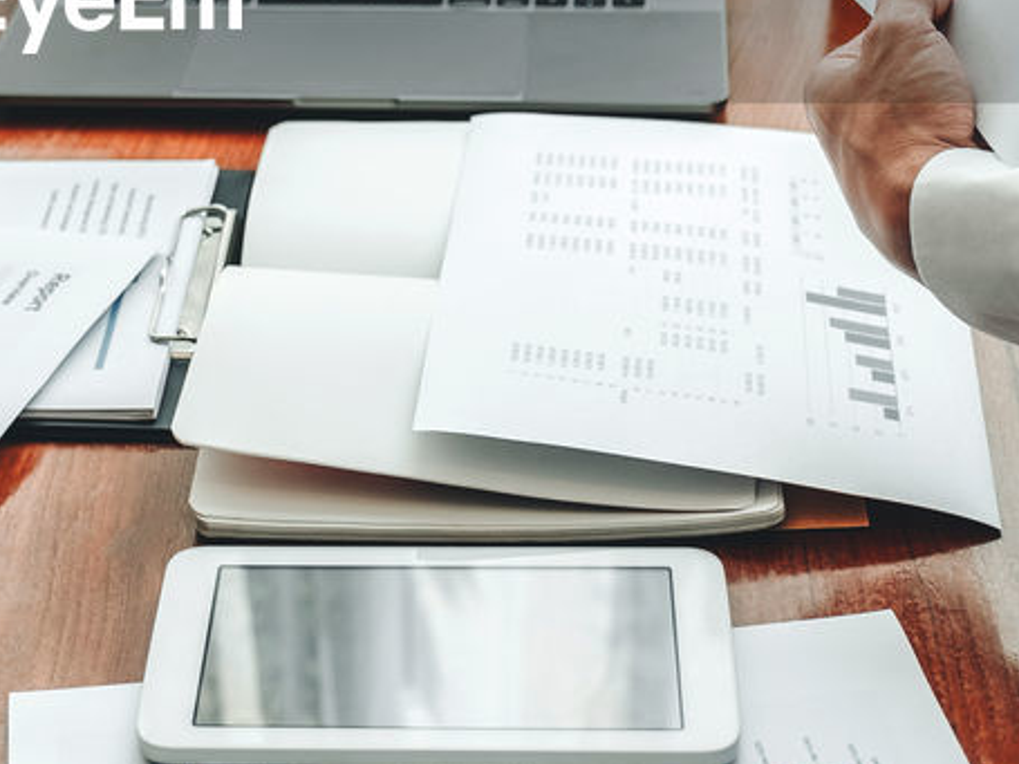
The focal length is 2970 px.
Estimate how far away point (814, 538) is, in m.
1.043
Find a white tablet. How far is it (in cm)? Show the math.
Location: (442, 657)
Endpoints: (148, 657), (728, 657)
Size in the image = 728 − 148 = 580 px
Physical size ≈ 19.0 cm
Depth = focal length × physical size ÷ size in the image = 2970 × 19.0 ÷ 580 = 97.3 cm
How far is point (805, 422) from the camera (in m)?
1.065
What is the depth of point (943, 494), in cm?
104.7
